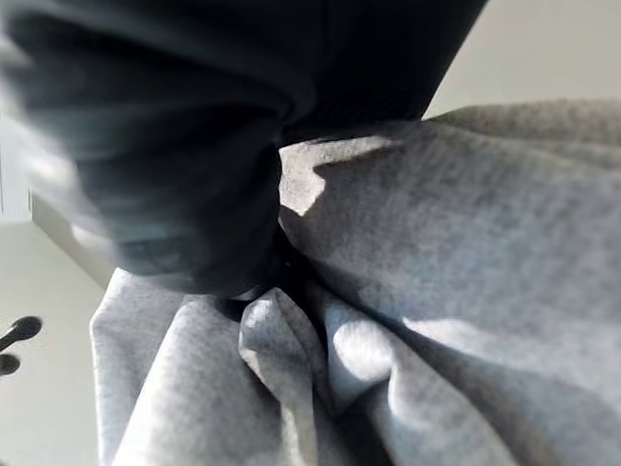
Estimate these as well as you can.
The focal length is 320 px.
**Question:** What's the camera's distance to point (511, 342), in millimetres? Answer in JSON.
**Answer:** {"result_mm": 63}

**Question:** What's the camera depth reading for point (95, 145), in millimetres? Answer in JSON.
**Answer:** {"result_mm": 50}

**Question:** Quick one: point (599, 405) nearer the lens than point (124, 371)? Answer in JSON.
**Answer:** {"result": true}

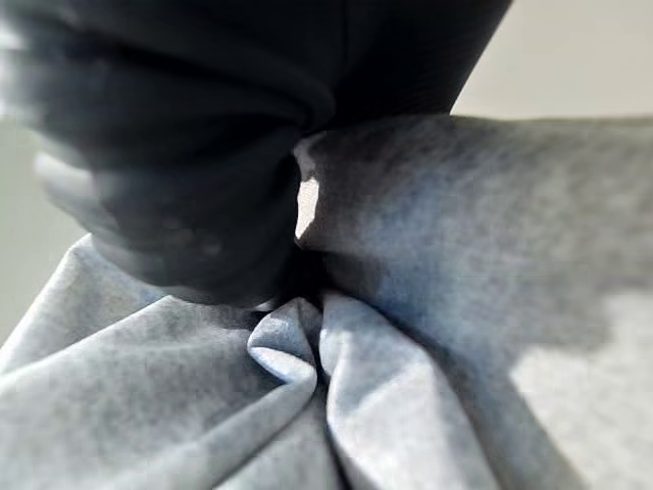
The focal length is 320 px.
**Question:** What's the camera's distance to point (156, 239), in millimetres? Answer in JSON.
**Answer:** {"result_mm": 62}

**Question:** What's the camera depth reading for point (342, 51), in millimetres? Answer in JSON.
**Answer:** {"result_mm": 61}

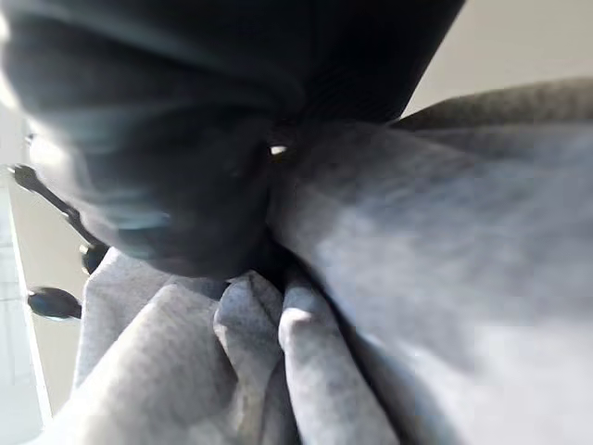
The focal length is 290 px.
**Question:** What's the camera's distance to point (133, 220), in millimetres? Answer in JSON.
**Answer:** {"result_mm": 66}

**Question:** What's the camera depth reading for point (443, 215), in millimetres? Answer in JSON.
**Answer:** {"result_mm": 62}

